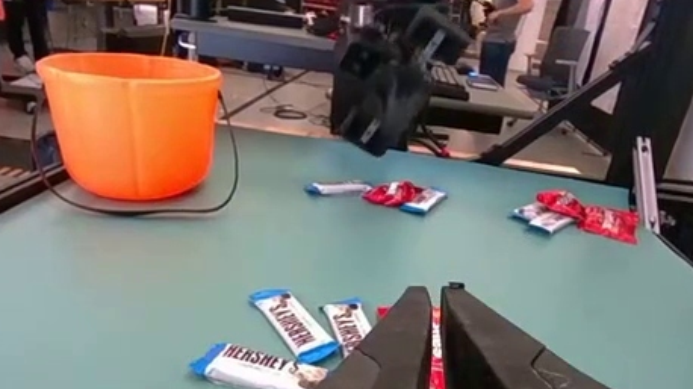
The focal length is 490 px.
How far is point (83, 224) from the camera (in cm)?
45.9
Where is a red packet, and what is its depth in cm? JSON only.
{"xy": [610, 223], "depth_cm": 64.6}
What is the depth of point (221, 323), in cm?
35.7
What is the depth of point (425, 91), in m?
0.533
